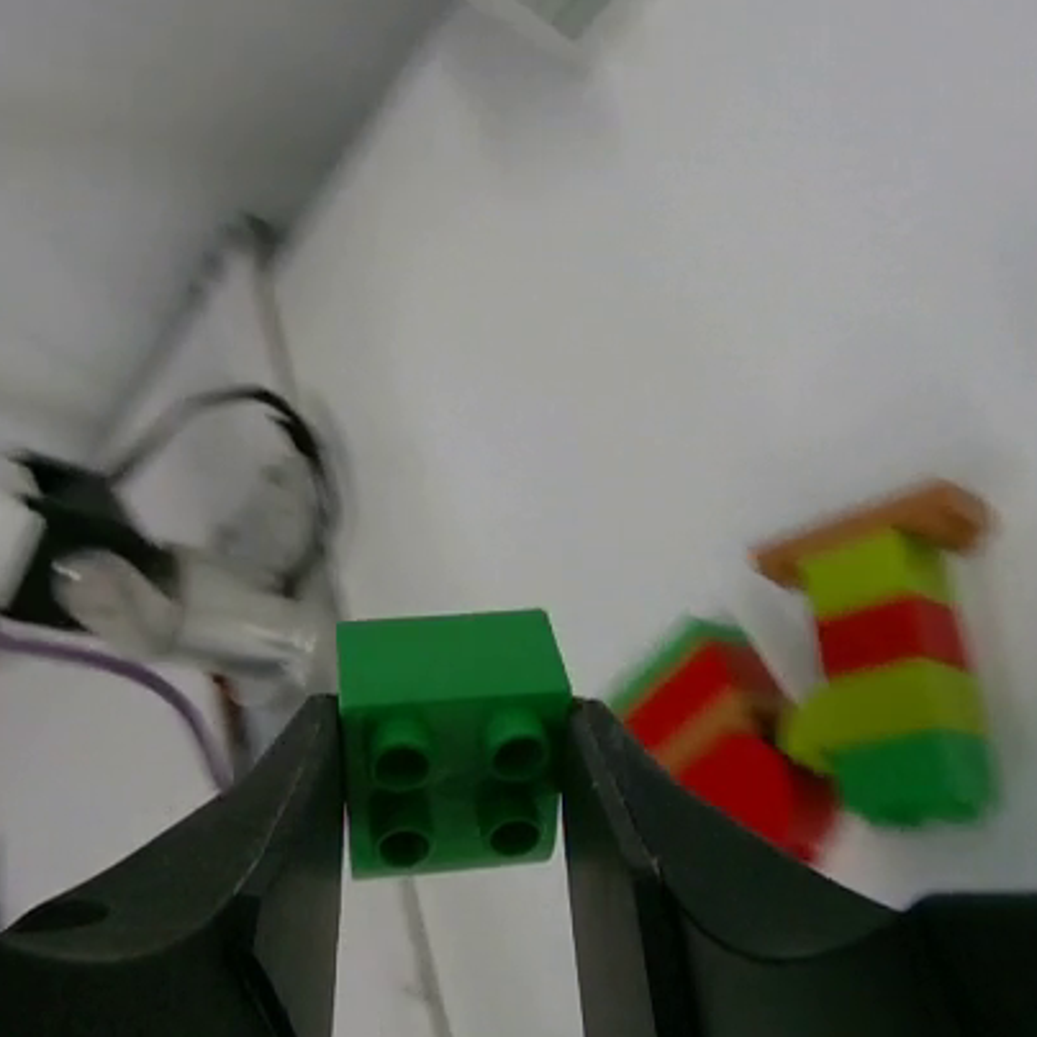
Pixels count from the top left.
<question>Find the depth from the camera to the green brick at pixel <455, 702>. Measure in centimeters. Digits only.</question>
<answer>13.6</answer>
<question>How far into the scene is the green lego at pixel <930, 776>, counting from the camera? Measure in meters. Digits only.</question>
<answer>0.267</answer>
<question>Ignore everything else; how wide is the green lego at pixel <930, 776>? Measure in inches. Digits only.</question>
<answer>1.0</answer>
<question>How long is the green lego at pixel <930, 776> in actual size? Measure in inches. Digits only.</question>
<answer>1.7</answer>
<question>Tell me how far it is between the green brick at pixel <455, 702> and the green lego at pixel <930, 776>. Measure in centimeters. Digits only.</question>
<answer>18.4</answer>
